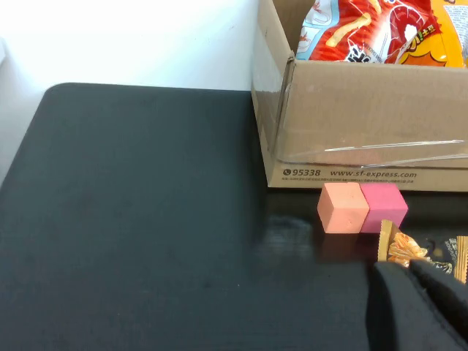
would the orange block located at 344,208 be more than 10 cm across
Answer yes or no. No.
